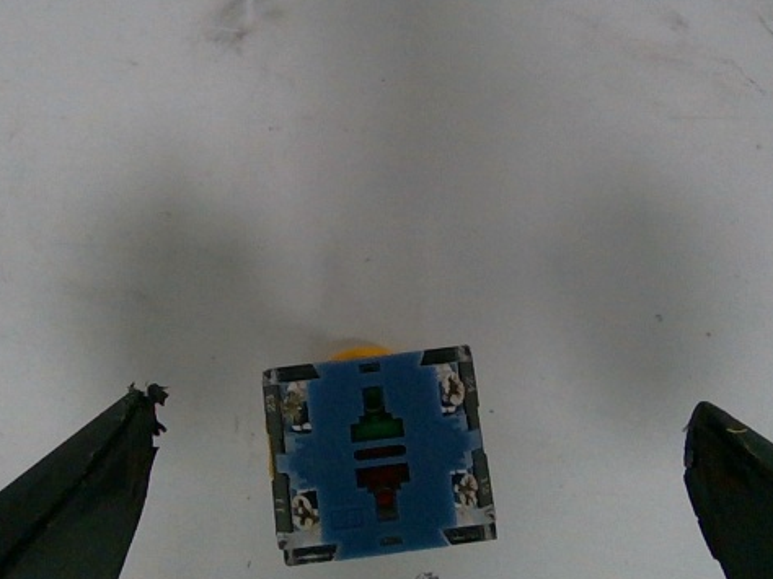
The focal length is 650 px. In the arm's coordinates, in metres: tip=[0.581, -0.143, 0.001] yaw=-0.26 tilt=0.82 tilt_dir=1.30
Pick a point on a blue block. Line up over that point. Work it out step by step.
Blue block: pixel (380, 452)
Spot straight below the gripper: (412, 395)
Gap right in the image ≈ -0.005 m
Gap up in the image ≈ -0.009 m
Image right, in the arm's axes = (cos(yaw), sin(yaw)) = (cos(-0.26), sin(-0.26)) = (0.966, -0.257)
Image up, in the arm's axes = (-sin(yaw), cos(yaw)) = (0.257, 0.966)
Move = gap right * image right + gap up * image up = -0.005 * (0.966, -0.257) + (-0.009) * (0.257, 0.966) = (-0.007, -0.007) m
New position = tip + move = (0.581, -0.143) + (-0.007, -0.007) = (0.574, -0.150) m
Distance to move = sqrt((-0.007)^2 + (-0.007)^2) = 0.010 m
Lined up already (within 0.02 m)? 0.010 < 0.02, so yes
